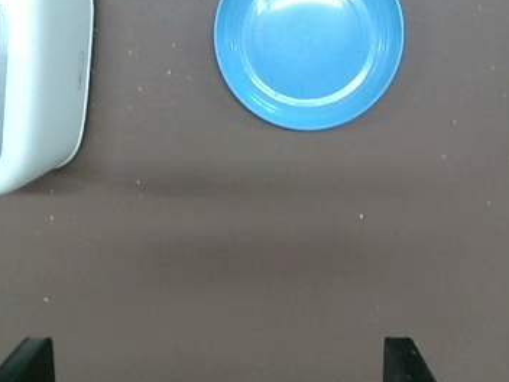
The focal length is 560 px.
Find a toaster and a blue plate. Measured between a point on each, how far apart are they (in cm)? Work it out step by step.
Toaster: at (12, 0), depth: about 44.3 cm
Blue plate: at (311, 26), depth: about 59.9 cm
Difference across the image: about 25.3 cm
Depth difference = 59.9 - 44.3 = 15.6 cm
Straight-line distance = sqrt(difference across the image^2 + depth difference^2) = sqrt(25.3^2 + 15.6^2) = 29.7 cm
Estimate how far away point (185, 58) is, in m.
0.611
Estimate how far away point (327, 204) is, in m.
0.641
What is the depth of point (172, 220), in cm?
64.2
